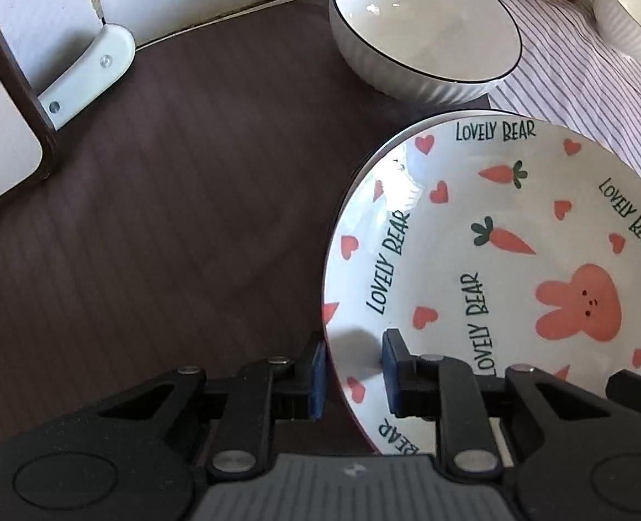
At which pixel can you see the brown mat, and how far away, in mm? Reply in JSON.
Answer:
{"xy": [126, 213], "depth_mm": 200}

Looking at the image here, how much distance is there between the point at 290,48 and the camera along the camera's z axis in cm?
24.0

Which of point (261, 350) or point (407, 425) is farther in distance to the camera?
point (261, 350)

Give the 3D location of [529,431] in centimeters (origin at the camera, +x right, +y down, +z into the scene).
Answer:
(4.2, 3.5, 7.2)

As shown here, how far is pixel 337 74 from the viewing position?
242mm

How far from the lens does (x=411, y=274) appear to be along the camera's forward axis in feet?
0.59

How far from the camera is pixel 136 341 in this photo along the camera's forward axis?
186 millimetres

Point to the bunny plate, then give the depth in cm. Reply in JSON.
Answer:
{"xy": [523, 258], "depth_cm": 18.9}

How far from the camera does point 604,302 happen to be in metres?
0.17

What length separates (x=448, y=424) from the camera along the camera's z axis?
0.235ft

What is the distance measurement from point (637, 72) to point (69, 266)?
20.68 inches

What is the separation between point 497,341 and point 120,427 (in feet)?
0.53

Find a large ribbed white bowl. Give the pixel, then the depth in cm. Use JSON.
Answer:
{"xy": [424, 49], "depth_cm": 23.6}

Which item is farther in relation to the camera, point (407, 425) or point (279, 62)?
point (279, 62)

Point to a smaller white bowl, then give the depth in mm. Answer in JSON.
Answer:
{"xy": [634, 24], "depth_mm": 254}

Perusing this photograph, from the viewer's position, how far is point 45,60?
0.19 meters

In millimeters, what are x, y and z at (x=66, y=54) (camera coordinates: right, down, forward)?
(-156, -122, 194)

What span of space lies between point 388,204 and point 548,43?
10.36 inches

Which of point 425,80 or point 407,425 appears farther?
point 425,80

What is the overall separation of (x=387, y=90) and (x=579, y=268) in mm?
138

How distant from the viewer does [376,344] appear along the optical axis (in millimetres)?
157
